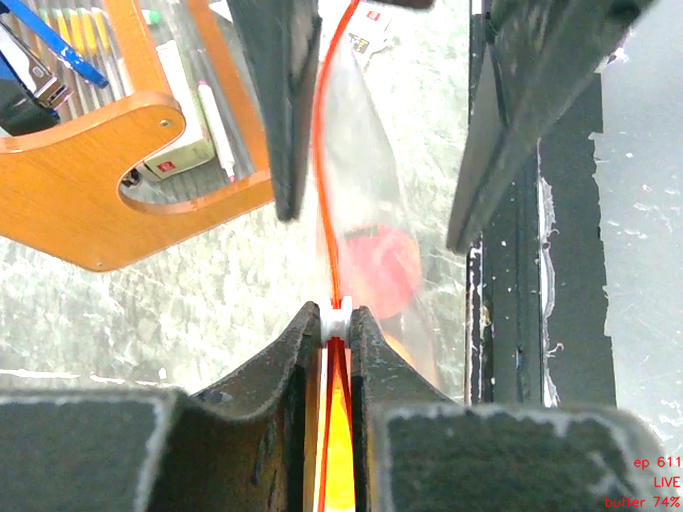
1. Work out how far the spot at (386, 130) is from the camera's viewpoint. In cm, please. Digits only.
44
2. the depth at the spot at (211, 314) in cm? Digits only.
40
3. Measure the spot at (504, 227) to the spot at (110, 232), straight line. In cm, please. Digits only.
32
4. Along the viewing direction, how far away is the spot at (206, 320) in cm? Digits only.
40
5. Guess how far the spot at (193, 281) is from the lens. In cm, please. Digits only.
41
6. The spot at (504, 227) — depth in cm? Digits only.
40
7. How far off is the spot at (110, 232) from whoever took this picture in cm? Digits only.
36
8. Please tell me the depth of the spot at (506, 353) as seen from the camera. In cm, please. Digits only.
37
